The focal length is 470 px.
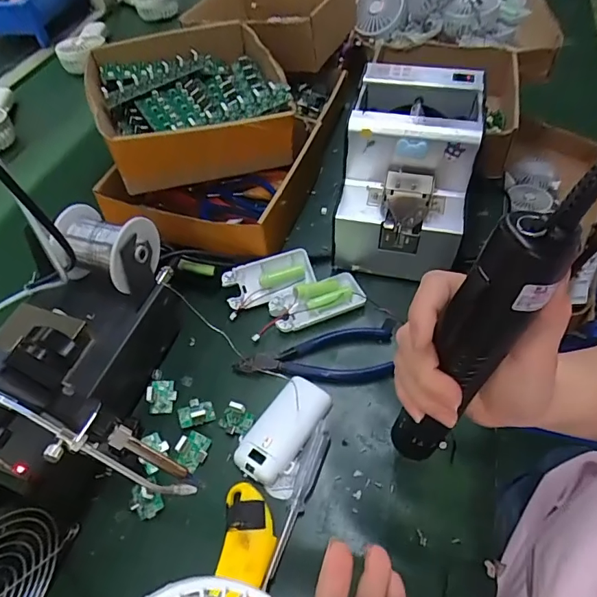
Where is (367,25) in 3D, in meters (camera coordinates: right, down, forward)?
(0.110, -0.437, 0.744)

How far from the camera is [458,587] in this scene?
0.32m

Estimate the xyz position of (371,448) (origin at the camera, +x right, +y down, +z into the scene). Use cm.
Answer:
(6.1, 12.6, 39.1)

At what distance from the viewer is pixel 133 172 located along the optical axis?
49.2cm

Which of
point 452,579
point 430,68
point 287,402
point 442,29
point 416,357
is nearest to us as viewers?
point 416,357

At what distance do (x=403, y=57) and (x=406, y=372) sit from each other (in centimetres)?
61.9

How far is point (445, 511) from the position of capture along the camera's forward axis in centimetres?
36.0

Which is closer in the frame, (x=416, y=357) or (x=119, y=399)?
(x=416, y=357)

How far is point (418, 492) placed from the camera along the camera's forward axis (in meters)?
0.37

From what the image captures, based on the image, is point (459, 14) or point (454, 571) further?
point (459, 14)

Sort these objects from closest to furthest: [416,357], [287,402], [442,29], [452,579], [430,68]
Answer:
[416,357] < [452,579] < [287,402] < [430,68] < [442,29]

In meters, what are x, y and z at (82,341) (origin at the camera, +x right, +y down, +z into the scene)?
(-0.178, 0.035, 0.384)

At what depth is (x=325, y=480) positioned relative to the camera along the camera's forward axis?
0.37 metres

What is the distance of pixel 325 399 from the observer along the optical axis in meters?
0.41

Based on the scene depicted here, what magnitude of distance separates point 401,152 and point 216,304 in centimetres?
23.9

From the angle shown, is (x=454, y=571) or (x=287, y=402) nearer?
(x=454, y=571)

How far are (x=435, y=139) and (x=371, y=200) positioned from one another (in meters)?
0.08

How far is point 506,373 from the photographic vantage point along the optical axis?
267 mm

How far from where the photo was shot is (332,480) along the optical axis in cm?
37.4

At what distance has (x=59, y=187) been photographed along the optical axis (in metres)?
0.62

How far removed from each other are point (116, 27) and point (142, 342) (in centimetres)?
99.9

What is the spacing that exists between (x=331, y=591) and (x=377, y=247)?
12.65 inches

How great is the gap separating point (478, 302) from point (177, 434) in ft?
0.92
